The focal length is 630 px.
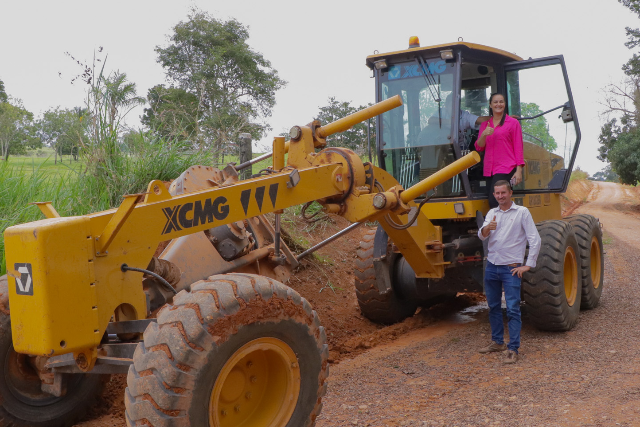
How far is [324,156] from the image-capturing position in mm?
4791

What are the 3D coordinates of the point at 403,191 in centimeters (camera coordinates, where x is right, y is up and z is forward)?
(70, 18, 530)

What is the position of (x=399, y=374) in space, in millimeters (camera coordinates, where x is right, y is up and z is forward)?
(675, -1368, 5368)

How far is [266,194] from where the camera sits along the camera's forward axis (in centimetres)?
400

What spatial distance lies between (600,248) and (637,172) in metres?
23.5

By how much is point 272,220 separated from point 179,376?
5.36 metres

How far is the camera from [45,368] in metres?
3.71

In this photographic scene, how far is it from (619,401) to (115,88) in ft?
20.2

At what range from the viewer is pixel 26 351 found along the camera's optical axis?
3.21 metres

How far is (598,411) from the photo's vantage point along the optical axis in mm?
4211

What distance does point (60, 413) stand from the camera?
4.20 m

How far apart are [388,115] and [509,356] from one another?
9.40 ft

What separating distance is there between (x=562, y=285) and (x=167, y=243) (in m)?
3.88

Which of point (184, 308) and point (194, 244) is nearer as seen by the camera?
point (184, 308)

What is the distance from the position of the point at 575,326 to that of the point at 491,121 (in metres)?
2.44

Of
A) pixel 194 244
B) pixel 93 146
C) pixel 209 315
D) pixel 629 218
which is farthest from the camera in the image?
pixel 629 218

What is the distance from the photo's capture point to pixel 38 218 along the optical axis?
6.44 metres

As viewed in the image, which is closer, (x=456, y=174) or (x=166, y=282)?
(x=166, y=282)

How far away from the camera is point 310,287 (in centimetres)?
855

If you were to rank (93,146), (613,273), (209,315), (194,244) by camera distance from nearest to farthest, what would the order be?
1. (209,315)
2. (194,244)
3. (93,146)
4. (613,273)

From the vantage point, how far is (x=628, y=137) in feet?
97.7

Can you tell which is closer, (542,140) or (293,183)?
(293,183)

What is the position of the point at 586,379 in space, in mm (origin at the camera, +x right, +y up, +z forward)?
(2117, -1316, 4973)
